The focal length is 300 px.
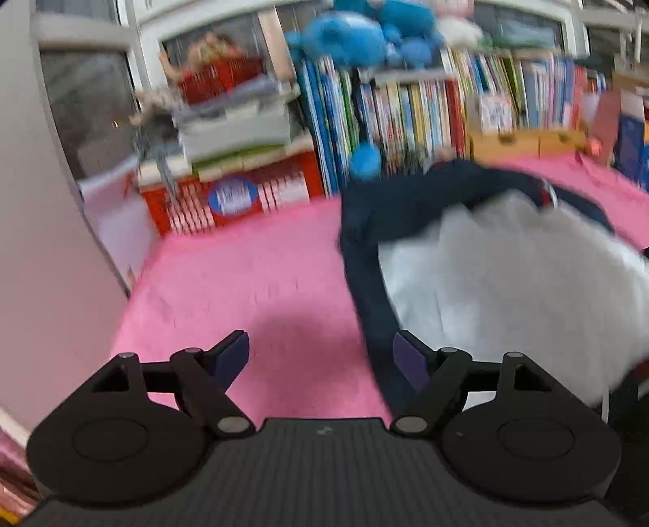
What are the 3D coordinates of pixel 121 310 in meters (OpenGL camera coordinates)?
(-0.334, -0.078, -0.417)

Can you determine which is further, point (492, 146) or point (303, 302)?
point (492, 146)

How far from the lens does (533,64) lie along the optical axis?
52.3cm

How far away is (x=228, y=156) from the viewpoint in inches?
19.44

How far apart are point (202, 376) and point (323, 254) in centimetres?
37.4

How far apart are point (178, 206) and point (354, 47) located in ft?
1.609

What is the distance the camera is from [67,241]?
12.48 inches

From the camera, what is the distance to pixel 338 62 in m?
0.511

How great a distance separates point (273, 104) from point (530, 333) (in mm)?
504

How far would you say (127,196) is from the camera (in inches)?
19.37

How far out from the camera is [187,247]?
562 millimetres

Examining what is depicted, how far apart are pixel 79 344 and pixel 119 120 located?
489 millimetres

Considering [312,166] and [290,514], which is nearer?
[290,514]

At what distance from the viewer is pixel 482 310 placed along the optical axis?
283mm

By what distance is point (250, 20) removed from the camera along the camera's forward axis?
567 millimetres

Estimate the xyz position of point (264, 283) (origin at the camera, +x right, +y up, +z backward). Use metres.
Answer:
(-0.084, -0.028, -0.419)

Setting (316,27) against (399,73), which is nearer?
(316,27)
